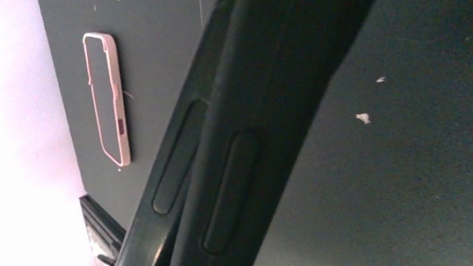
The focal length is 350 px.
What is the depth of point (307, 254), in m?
0.212
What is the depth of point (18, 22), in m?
0.585
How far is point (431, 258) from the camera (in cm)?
14.7
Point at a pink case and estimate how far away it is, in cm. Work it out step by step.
Location: (108, 99)
Edge pixels: (98, 32), (116, 164)
Size in the image = sqrt((116 - 98)**2 + (164 - 32)**2) = 133 px
Real size ~ 15.3 cm
Depth = focal length * real size / size in the image = 350 * 15.3 / 133 = 40.3 cm
